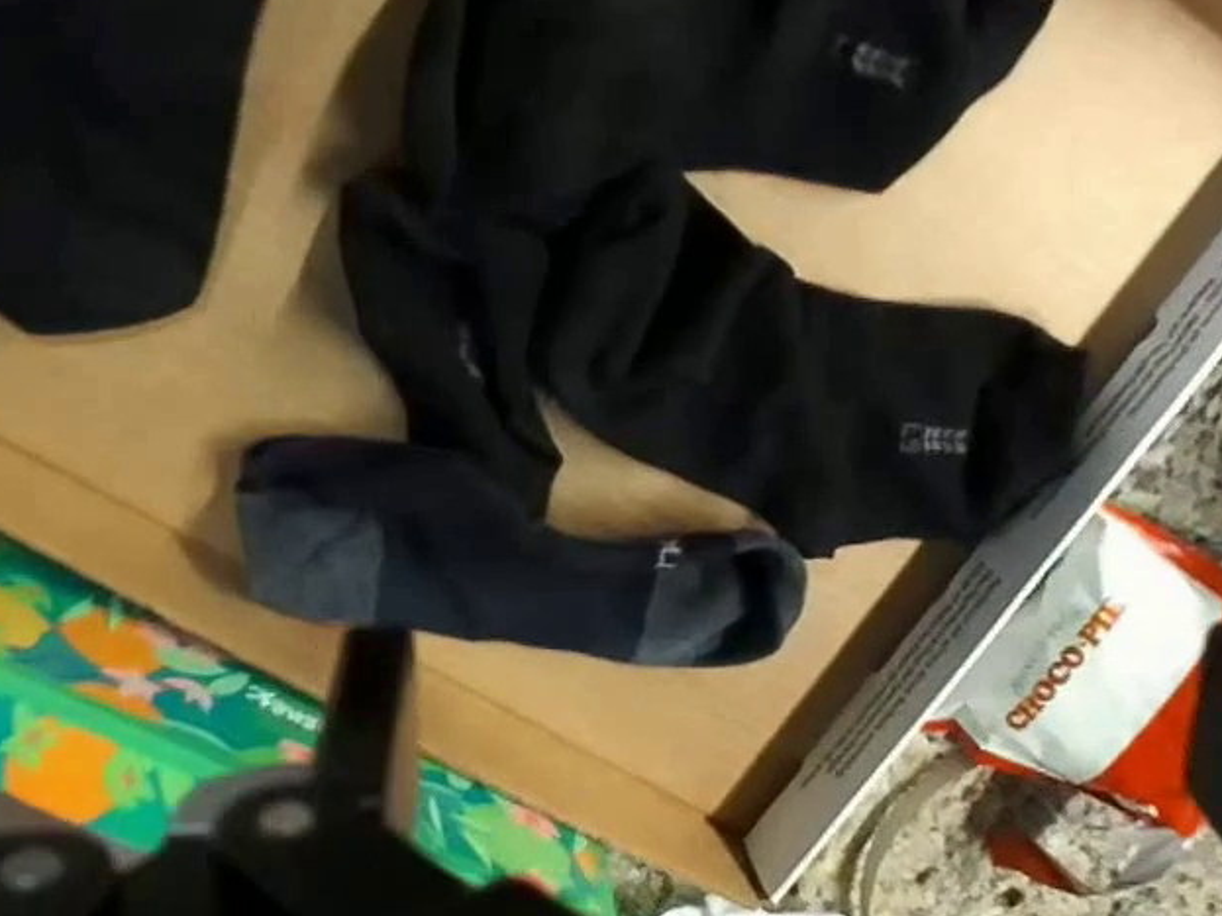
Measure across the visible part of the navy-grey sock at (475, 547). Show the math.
Physical span ~ 18.7 cm
Edges: (238, 517), (804, 590)
Span in pixels = sqrt((804 - 238)**2 + (590 - 517)**2) = 571 px
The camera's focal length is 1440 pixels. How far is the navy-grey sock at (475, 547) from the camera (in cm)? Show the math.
Depth = focal length * physical span / span in pixels = 1440 * 18.7 / 571 = 47.2 cm
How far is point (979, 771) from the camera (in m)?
0.538
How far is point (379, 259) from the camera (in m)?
0.441
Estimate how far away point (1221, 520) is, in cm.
50.7
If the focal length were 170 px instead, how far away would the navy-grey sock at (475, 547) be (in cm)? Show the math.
Depth = focal length * physical span / span in pixels = 170 * 18.7 / 571 = 5.6 cm
